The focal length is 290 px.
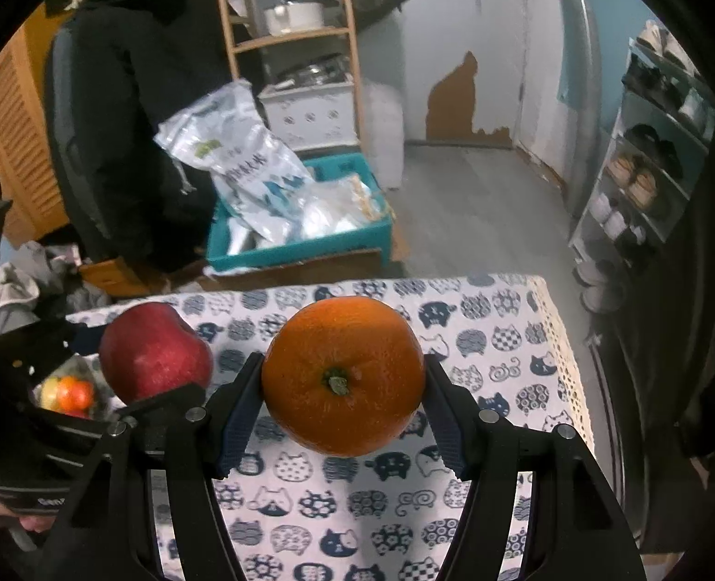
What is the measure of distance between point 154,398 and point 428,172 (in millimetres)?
1395

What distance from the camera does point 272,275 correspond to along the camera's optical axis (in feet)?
1.746

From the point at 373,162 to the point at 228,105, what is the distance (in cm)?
71.2

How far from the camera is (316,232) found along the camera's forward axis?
517 mm

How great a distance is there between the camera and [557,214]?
1.052m

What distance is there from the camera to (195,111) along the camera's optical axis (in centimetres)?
40.0

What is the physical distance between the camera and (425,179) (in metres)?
1.228

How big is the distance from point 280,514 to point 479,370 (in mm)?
285

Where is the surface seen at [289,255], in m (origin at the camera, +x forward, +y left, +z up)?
(0.504, 0.122, 0.063)

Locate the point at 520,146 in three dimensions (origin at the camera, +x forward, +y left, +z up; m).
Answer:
(1.375, -1.006, 0.868)

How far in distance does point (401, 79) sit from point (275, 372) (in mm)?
1047

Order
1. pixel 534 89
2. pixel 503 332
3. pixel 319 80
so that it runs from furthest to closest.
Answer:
pixel 534 89 > pixel 319 80 > pixel 503 332

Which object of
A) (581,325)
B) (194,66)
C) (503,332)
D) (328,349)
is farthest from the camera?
(581,325)

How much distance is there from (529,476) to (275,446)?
293mm

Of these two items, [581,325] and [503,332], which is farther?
[581,325]

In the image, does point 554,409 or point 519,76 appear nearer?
point 554,409

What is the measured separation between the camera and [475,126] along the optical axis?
4.451 feet

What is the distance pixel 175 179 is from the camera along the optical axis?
52.4cm

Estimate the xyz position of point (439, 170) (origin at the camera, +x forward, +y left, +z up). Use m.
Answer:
(1.280, -0.411, 0.587)

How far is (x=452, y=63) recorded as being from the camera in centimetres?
106.0

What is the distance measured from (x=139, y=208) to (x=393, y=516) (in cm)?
73.8

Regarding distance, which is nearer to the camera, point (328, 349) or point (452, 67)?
point (328, 349)

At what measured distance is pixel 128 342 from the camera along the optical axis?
0.108m
